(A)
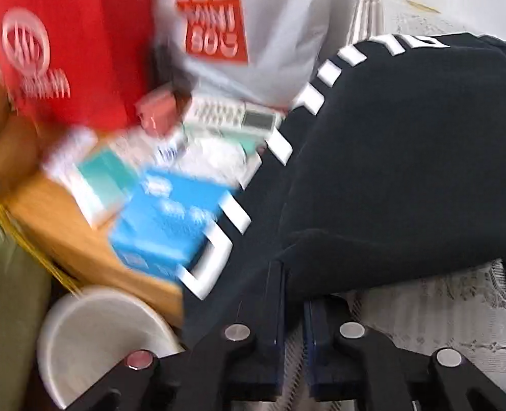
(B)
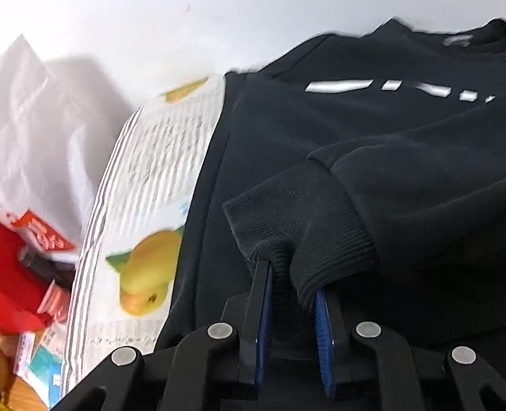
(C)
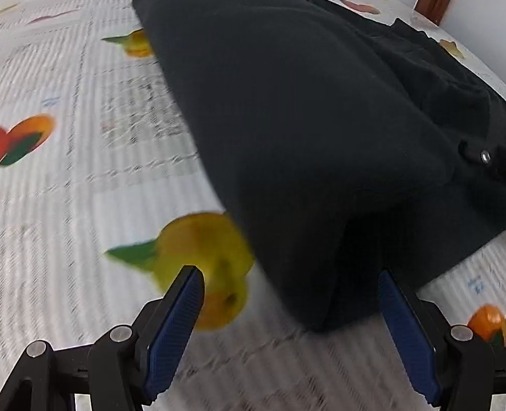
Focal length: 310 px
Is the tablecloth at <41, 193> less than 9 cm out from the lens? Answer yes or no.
no
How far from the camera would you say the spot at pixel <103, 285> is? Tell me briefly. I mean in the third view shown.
About 14.1 cm.
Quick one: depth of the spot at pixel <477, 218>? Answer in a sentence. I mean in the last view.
It's 19.1 cm away.
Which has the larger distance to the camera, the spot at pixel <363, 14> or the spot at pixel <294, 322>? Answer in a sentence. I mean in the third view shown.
The spot at pixel <363, 14> is further.
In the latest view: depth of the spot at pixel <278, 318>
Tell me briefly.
14.4 cm, roughly.
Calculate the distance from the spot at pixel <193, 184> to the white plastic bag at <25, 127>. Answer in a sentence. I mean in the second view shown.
It comes to 23.0 cm.
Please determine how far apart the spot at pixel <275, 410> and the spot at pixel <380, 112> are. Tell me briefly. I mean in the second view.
Just about 20.7 cm.
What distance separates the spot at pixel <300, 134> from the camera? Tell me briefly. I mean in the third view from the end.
Depth: 19.7 cm.
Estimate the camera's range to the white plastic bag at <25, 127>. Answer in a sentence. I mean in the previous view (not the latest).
It's about 28.4 cm away.
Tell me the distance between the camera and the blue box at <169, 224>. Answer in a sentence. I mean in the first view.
The depth is 26.7 cm.
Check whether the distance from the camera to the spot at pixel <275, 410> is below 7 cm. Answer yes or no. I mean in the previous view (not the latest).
no
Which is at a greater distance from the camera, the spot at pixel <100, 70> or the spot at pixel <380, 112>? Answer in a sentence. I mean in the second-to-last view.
It would be the spot at pixel <100, 70>.
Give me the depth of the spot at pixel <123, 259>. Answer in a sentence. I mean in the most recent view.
It's roughly 15.0 cm from the lens.
